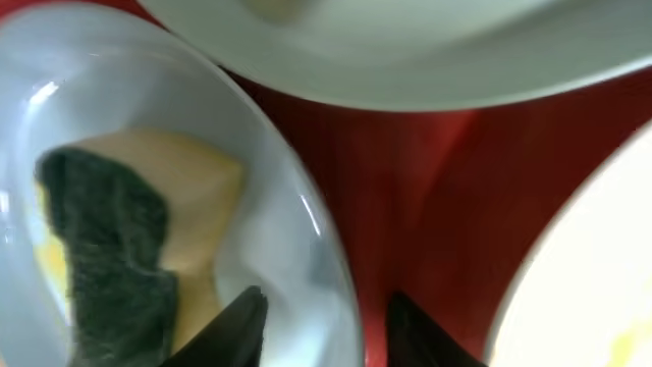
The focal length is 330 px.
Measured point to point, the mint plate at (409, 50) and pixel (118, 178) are 7.8 cm apart.
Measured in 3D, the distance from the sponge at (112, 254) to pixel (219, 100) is 5.2 cm.
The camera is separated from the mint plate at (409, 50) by 8.0 cm.
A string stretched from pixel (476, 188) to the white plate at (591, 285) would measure 3.2 cm.
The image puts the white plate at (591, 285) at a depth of 7.4 cm.
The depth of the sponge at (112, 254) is 8.9 cm.
